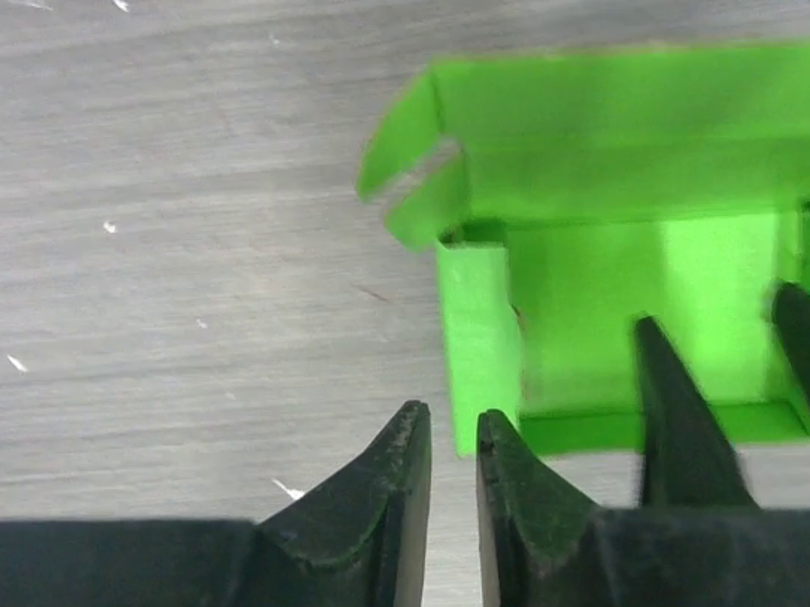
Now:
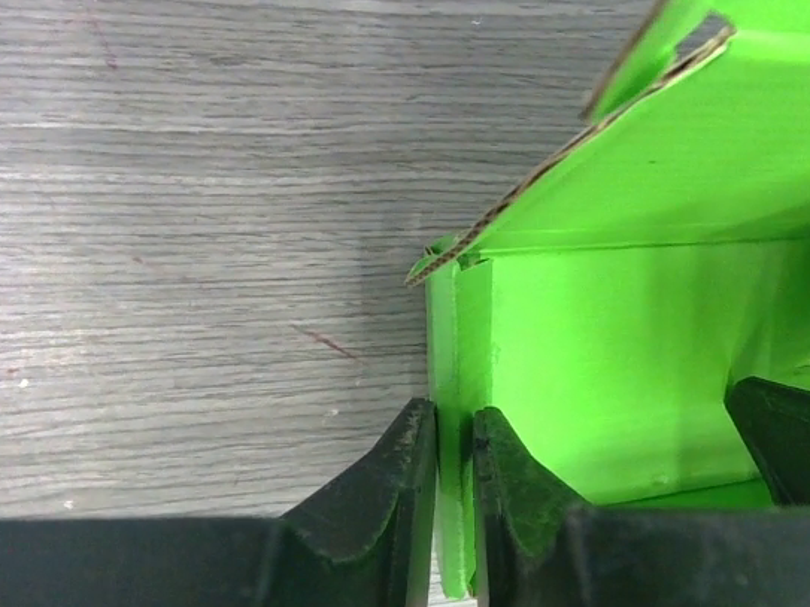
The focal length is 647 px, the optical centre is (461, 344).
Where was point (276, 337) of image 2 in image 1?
[340, 292]
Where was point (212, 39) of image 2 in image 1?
[283, 110]
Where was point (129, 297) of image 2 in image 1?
[251, 272]
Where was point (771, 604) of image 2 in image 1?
on the gripper
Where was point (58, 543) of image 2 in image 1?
on the gripper
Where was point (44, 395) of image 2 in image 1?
[212, 332]
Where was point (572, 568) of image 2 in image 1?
on the gripper
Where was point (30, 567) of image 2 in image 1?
on the gripper
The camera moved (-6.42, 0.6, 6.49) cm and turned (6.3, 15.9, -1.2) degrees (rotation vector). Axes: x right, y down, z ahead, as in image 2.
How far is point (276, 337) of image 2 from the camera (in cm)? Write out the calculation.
Match in image 1: (340, 292)
Lens distortion: small
Corrected for the turn = (340, 292) rotated by (-6.3, -15.9, 1.2) degrees = (140, 357)
Shift in x = 140 - 276 = -136 px
Pixels from centre = 140 - 461 = -321 px
Depth = (focal length * move right - pixels from centre * move ahead) / shift = (647 * (-6.42) - (-321) * 6.49) / (-136) = (-4153.74 - (-2083.29)) / (-136) = -2070.45 / (-136) = 15.2 cm
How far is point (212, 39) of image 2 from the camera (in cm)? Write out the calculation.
Match in image 1: (283, 110)
Lens distortion: small
Corrected for the turn = (283, 110) rotated by (-6.3, -15.9, 1.2) degrees = (84, 159)
Shift in x = 84 - 212 = -128 px
Pixels from centre = 84 - 461 = -377 px
Depth = (focal length * move right - pixels from centre * move ahead) / shift = (647 * (-6.42) - (-377) * 6.49) / (-128) = (-4153.74 - (-2446.73)) / (-128) = -1707.01 / (-128) = 13.3 cm
